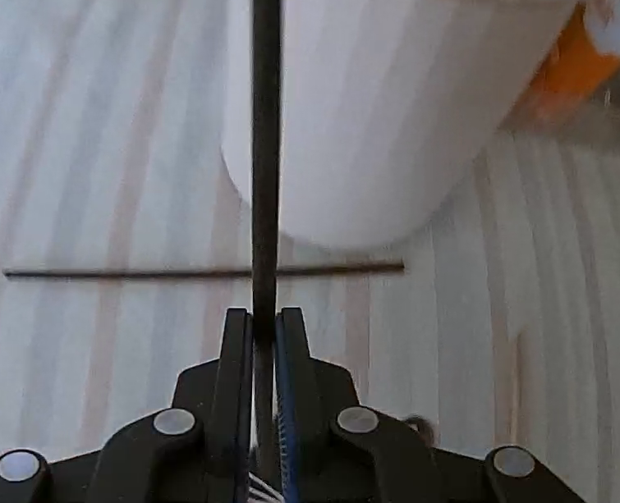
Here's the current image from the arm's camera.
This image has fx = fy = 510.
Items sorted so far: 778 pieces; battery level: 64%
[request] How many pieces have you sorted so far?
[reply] 778 pieces
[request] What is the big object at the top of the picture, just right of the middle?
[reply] A smooth white rounded container
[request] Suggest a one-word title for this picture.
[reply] Grasp
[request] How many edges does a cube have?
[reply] Twelve edges
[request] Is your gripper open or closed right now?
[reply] It is closed around a thin dark stick.
[request] What's the range from the camera to the white holder cup at x=388, y=93? Reply in plain English.
[reply] The white holder cup at x=388, y=93 sits 18.6cm from the camera.
